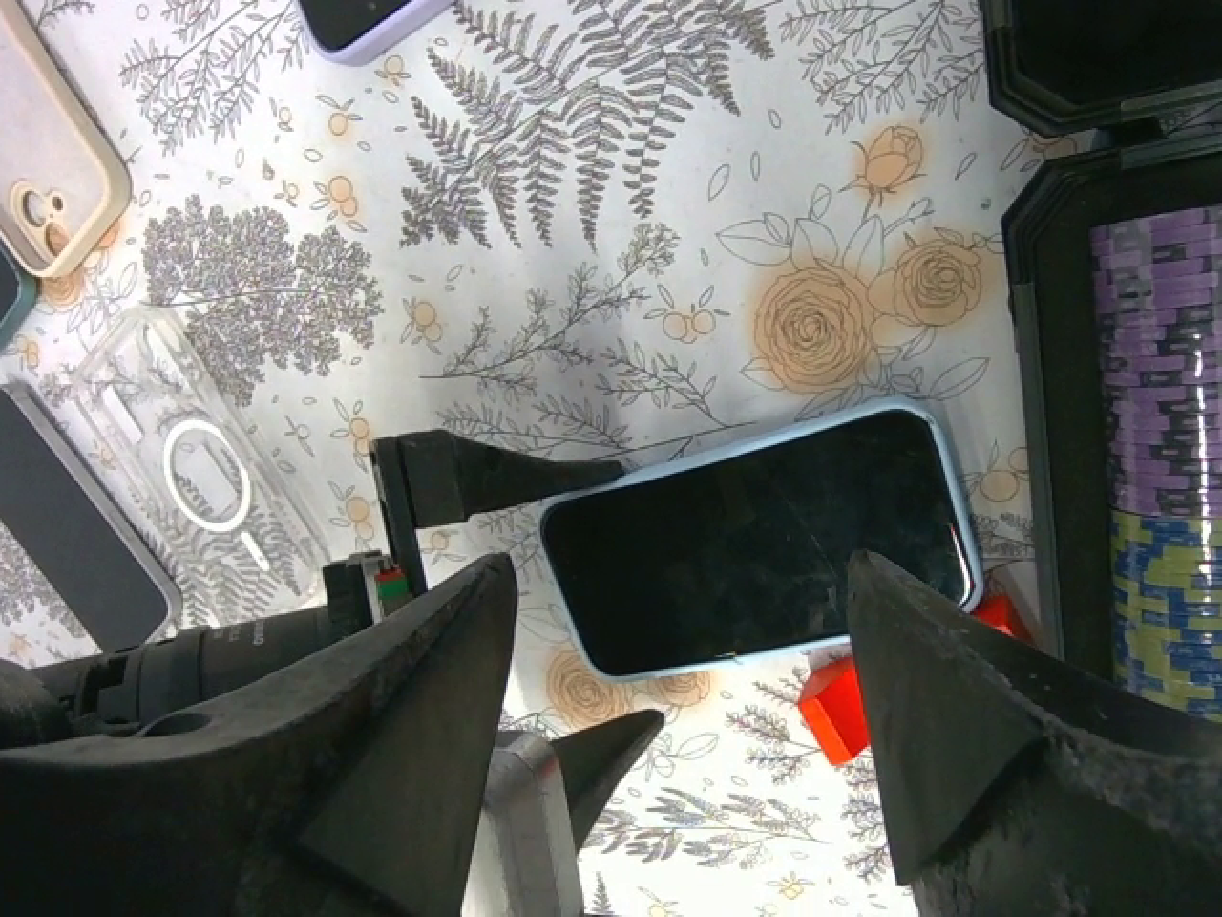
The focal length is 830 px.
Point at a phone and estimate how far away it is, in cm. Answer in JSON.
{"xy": [701, 549], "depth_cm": 29.2}
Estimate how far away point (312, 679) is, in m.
0.090
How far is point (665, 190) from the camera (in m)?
0.278
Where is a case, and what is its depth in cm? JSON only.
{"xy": [31, 157], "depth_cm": 37.3}
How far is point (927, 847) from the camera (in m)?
0.101
